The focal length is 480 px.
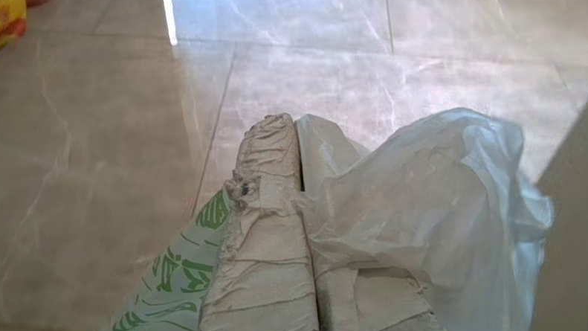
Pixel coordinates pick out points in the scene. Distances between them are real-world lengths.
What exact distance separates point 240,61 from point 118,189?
48.4 cm

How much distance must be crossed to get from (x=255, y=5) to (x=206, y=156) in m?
0.628

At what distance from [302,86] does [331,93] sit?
0.073 metres

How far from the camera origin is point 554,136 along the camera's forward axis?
3.639ft

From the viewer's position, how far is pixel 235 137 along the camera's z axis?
1.050 meters

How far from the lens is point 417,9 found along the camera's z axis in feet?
4.759

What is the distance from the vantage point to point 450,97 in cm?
118.2

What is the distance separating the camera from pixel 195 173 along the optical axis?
0.972 metres

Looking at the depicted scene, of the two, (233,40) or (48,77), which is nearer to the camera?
(48,77)

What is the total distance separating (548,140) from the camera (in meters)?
1.100

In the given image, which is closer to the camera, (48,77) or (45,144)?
(45,144)

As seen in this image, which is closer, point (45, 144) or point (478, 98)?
point (45, 144)

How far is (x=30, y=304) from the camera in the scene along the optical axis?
29.94 inches

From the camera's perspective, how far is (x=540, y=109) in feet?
3.839

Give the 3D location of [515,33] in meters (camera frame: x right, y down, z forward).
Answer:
(0.614, -0.370, 1.385)

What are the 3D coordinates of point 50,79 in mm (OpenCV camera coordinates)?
(-610, -213, 1148)

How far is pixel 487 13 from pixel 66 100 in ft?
3.935

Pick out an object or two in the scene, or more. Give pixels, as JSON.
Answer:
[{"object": "white trash bag", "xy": [432, 201]}]
